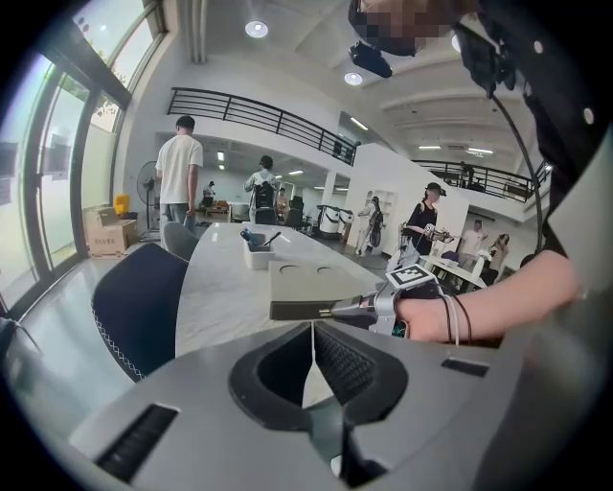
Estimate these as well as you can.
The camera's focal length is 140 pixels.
From where the picture was taken, the point at (287, 284) is about 1.1 feet away.
From where the picture was taken, the point at (324, 281) is about 1.2 feet away.
From where the picture was taken, the point at (207, 205) is about 17.8 feet away.
From where the picture was taken, the point at (238, 121) is about 9.6 feet away.
From where the picture was taken, the point at (348, 197) is about 16.9 feet away.
